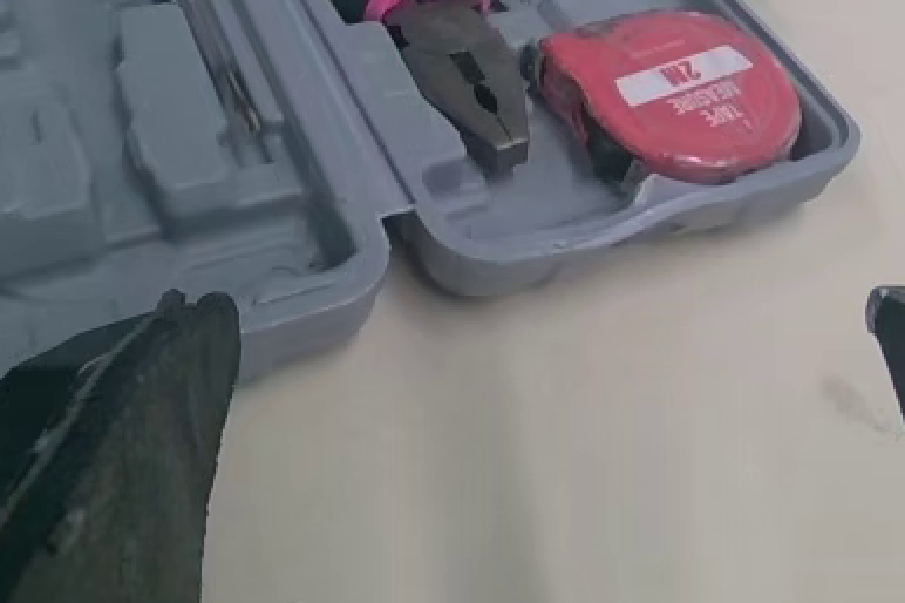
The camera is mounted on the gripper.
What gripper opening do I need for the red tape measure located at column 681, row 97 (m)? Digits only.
0.067
